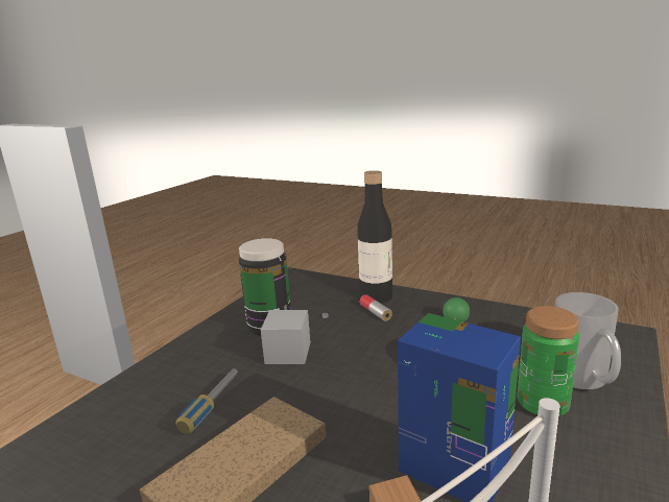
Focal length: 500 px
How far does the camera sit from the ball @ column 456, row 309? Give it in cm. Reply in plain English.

Estimated at 77.8cm.

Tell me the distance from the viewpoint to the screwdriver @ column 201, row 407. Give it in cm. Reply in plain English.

It's roughly 60.8cm from the lens.

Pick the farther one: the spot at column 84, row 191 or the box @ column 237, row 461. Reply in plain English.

The farther one is the spot at column 84, row 191.

